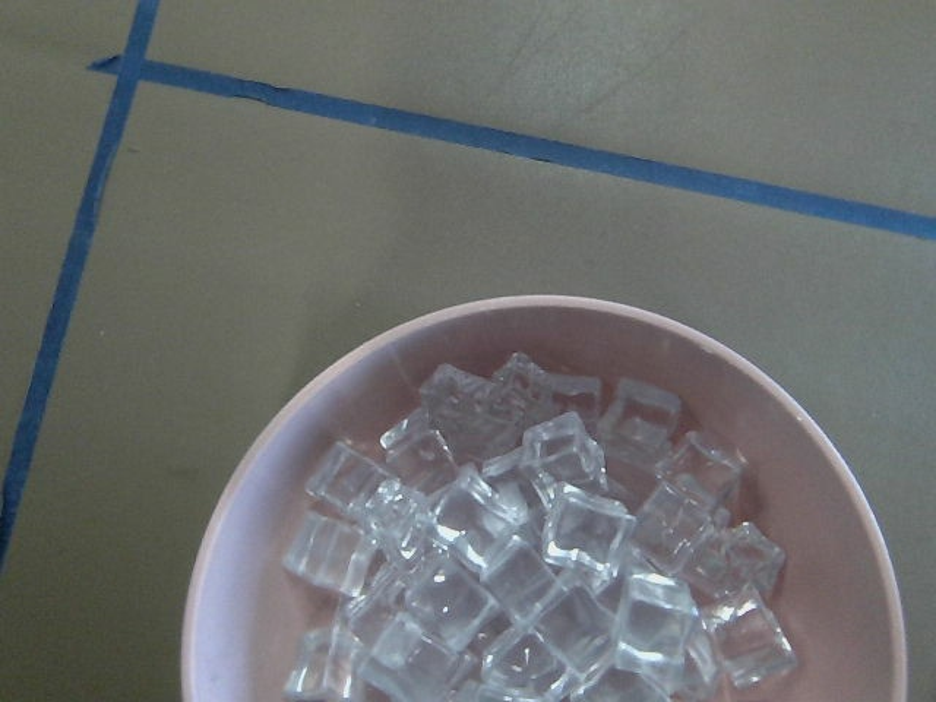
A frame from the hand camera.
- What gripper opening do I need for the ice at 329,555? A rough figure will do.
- 3cm
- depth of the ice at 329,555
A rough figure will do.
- 24cm
